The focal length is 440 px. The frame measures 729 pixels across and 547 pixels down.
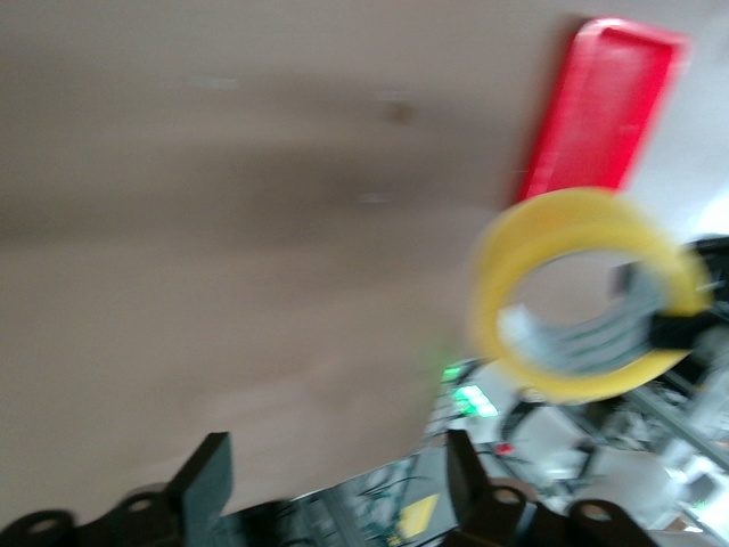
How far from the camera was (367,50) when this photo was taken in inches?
19.30

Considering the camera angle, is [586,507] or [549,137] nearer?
[586,507]

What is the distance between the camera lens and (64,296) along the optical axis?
46.3 cm

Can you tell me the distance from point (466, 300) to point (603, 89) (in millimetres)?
413

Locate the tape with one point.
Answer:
(581, 300)

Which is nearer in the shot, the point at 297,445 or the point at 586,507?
the point at 586,507

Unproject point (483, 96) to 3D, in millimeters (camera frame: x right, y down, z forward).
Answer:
(158, -249, 601)

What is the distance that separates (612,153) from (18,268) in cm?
89.9

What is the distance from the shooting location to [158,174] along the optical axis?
44.9 centimetres

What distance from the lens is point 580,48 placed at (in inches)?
24.06

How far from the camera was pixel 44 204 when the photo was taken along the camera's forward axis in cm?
41.2

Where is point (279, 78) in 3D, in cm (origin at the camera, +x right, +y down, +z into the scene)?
(-9.2, -20.9, 45.9)

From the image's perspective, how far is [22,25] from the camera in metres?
0.35

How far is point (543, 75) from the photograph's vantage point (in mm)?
635

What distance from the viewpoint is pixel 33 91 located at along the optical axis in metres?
0.37

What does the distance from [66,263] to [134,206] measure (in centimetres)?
9.0

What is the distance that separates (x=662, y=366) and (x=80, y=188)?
0.55 m

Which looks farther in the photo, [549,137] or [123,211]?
[549,137]
